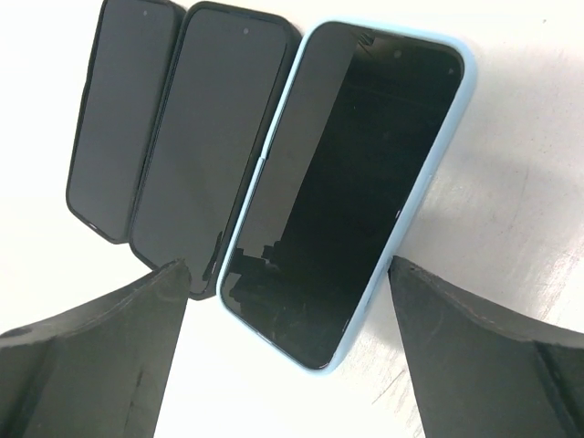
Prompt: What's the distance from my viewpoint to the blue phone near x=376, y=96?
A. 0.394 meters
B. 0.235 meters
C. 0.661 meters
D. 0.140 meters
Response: D

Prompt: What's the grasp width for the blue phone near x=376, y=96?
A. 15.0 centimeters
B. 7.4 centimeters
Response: B

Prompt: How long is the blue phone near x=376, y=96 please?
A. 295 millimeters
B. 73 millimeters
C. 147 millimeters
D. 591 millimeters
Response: C

